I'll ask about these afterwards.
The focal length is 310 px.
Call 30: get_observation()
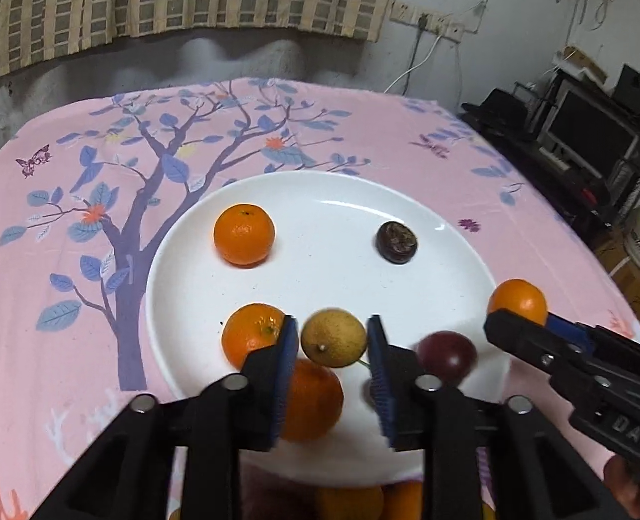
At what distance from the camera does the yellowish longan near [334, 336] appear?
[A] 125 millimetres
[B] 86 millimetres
A
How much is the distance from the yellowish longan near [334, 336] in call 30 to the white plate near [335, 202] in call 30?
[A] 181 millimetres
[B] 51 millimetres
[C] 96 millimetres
A
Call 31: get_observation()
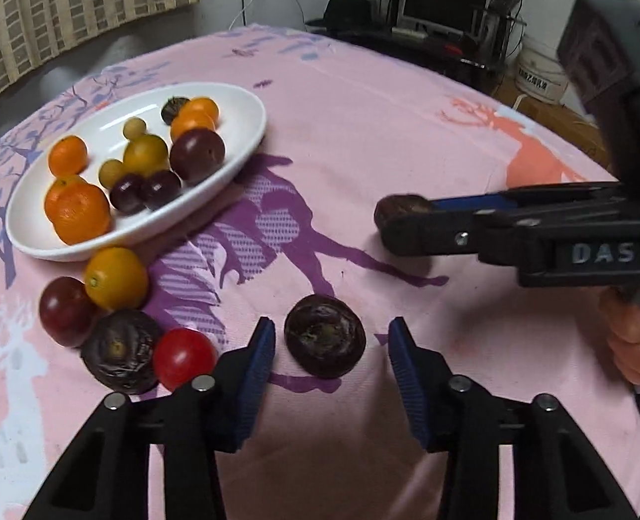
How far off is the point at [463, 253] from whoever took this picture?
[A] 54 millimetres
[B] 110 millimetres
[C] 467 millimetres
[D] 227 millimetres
B
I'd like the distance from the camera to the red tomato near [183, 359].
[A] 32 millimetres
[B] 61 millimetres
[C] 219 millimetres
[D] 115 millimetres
D
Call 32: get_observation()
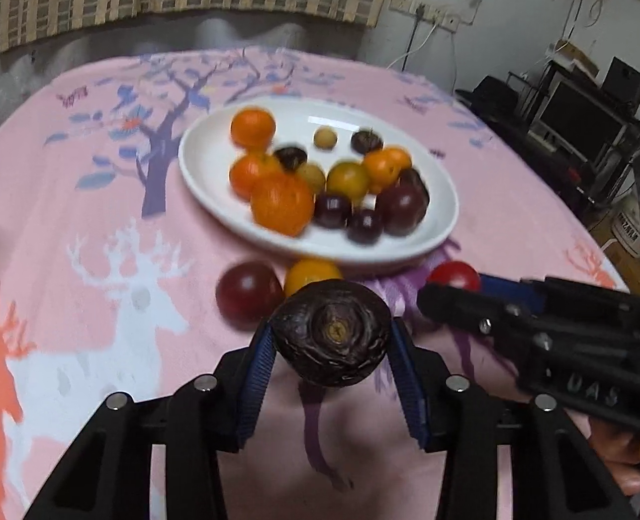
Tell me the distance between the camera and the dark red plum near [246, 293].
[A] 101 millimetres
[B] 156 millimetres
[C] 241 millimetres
B
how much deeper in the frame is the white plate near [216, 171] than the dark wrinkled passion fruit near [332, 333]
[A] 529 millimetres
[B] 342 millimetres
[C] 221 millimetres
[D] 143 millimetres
D
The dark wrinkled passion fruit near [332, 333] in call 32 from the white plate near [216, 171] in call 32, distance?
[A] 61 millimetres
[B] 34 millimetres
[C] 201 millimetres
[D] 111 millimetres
C
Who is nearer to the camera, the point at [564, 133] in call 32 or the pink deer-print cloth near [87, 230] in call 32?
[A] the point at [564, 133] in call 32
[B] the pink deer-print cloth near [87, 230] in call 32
B
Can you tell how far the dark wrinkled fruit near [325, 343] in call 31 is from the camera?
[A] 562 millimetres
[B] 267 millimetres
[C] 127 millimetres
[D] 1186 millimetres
C
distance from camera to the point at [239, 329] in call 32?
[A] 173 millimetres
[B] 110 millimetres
A
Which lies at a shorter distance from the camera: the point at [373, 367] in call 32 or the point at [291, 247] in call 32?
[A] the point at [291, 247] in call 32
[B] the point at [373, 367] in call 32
B
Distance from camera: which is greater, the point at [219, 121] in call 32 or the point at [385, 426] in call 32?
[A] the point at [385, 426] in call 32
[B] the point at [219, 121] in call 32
B
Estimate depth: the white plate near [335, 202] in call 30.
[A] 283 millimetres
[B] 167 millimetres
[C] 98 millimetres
A
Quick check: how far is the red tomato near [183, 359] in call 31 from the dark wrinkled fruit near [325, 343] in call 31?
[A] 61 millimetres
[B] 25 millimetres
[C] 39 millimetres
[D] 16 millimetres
A
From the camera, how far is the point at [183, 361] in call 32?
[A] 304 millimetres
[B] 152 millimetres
B
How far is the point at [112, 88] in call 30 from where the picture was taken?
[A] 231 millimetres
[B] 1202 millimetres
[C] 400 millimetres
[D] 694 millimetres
D
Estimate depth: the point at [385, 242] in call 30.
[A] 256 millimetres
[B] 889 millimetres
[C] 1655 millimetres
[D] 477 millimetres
A
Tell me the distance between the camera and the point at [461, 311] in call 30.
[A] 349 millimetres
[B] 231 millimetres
B
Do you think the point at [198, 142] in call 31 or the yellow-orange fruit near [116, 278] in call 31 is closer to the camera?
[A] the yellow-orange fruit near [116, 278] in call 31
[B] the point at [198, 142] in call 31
A
